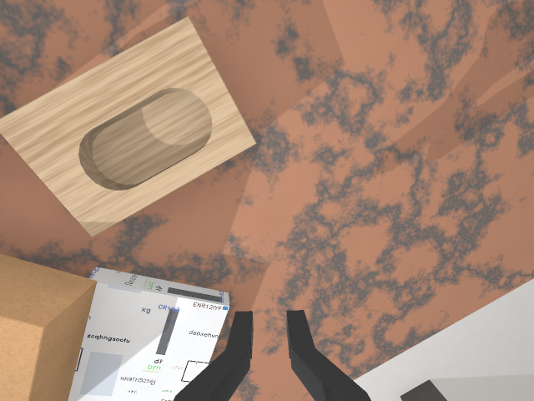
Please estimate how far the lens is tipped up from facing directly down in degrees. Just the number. 19
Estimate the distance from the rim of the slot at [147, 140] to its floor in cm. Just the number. 1.6
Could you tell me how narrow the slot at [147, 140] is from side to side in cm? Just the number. 3.5
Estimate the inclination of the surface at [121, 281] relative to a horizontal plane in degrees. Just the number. 90
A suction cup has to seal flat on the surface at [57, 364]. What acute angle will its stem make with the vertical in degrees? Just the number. 81
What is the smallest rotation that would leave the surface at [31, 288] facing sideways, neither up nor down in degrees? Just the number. 0
